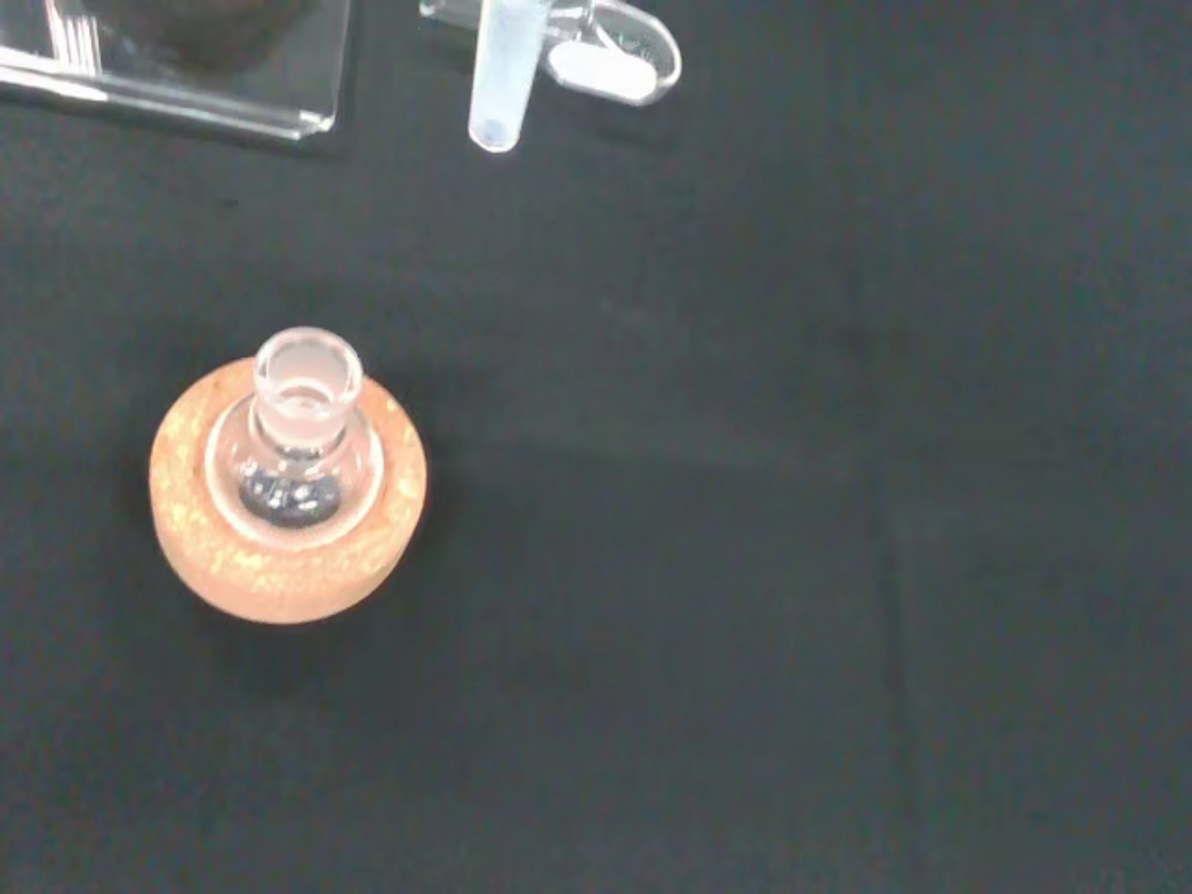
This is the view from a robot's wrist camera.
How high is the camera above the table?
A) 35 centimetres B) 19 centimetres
A
